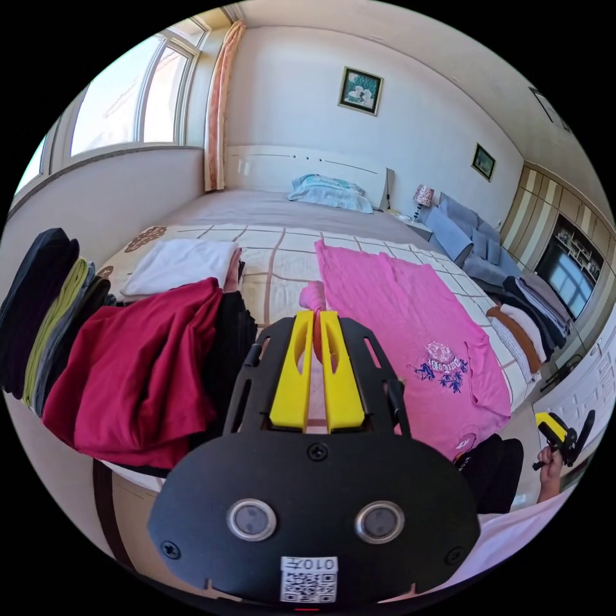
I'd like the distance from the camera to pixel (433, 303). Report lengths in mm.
573mm
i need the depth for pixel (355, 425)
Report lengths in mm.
60mm
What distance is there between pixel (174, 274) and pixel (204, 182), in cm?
176.3cm
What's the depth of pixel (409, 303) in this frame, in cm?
53.9cm
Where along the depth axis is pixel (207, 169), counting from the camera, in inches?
48.3in
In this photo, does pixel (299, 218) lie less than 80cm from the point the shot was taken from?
nope
